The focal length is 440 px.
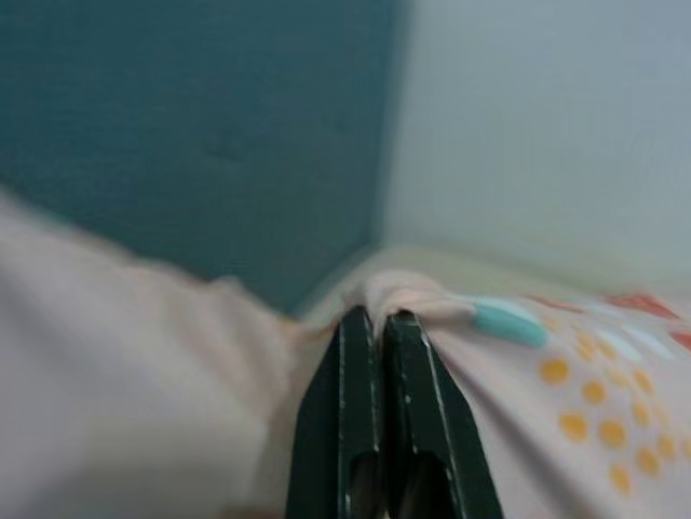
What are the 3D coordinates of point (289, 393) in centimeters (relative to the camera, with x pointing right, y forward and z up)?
(-1.3, 10.1, -3.0)

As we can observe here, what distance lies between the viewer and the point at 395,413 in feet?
0.248

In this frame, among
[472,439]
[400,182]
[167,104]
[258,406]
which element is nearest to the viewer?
[472,439]

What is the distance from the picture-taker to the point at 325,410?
73 mm

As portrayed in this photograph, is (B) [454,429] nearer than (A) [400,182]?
Yes

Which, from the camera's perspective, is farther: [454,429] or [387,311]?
[387,311]

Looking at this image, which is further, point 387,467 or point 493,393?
point 493,393

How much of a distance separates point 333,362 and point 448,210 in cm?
78.3

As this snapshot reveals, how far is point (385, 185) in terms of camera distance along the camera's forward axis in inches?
28.74

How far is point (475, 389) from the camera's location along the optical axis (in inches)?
4.26

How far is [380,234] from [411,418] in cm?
69.9

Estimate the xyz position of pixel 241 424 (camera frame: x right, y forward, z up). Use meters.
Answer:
(-0.022, 0.093, -0.034)

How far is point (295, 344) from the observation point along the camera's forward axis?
108 mm

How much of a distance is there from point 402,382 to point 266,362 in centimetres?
3.9

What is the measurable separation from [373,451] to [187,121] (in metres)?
0.327

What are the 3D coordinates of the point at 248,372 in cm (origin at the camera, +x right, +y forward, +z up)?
(-2.3, 10.4, -2.6)

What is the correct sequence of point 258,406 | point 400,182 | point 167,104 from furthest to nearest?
point 400,182
point 167,104
point 258,406

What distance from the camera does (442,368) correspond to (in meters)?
0.084

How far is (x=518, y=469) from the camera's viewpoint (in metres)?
0.100

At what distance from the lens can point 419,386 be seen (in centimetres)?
7.8

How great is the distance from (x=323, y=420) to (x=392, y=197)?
76.5cm

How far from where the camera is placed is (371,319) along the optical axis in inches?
4.15
